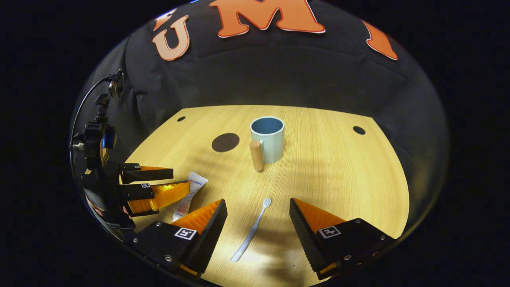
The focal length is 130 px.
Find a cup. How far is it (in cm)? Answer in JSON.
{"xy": [268, 126], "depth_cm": 30.9}
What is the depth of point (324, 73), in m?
0.354
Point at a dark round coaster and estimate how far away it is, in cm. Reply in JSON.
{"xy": [225, 142], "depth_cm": 40.5}
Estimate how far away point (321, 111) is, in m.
0.507
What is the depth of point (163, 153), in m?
0.410
